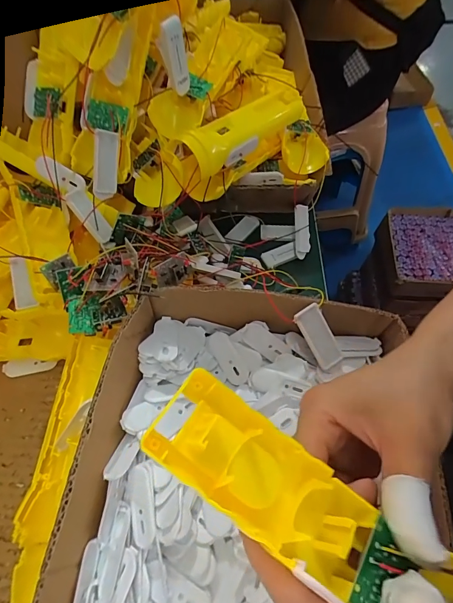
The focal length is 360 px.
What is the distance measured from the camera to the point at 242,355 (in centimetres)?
31.1

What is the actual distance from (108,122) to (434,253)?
806mm

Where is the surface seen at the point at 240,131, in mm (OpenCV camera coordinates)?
(14, -169, 357)

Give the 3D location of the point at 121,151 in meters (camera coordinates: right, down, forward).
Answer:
(-0.096, -0.137, 0.325)

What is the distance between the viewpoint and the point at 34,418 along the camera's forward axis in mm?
326

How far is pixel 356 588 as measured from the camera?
0.141 meters

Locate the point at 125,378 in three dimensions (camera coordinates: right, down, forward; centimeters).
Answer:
(-8.1, 6.1, 28.5)

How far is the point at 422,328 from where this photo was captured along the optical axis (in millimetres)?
232

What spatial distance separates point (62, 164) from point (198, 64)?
0.175 m

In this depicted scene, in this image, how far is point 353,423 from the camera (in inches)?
7.41

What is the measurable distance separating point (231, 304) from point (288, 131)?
0.231 metres

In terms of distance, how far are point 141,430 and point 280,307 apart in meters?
0.142

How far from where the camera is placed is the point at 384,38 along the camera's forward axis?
756 millimetres

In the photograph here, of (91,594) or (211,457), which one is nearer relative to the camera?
(211,457)

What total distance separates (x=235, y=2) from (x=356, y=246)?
2.806ft

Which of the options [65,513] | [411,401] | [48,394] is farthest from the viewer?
[48,394]

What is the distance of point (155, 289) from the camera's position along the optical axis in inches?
11.18

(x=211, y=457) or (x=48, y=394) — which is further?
(x=48, y=394)

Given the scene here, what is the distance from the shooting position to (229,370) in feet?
1.014

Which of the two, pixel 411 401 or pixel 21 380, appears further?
pixel 21 380

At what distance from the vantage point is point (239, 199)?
431mm

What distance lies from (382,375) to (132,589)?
202 millimetres

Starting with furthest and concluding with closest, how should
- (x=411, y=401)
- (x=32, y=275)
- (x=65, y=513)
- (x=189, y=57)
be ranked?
(x=189, y=57) → (x=32, y=275) → (x=65, y=513) → (x=411, y=401)
